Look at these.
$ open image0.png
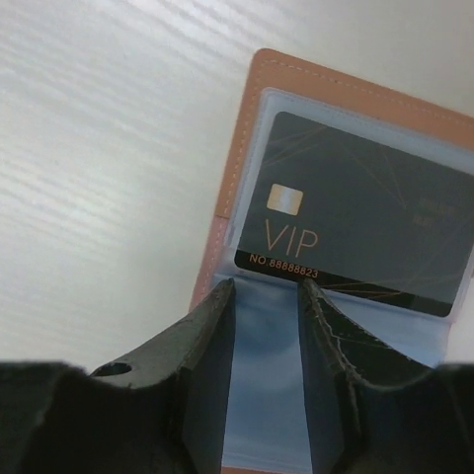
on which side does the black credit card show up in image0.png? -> right
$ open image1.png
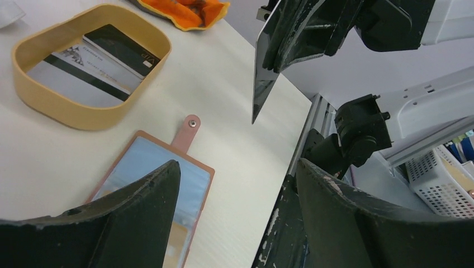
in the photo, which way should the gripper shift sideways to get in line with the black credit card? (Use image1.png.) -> left
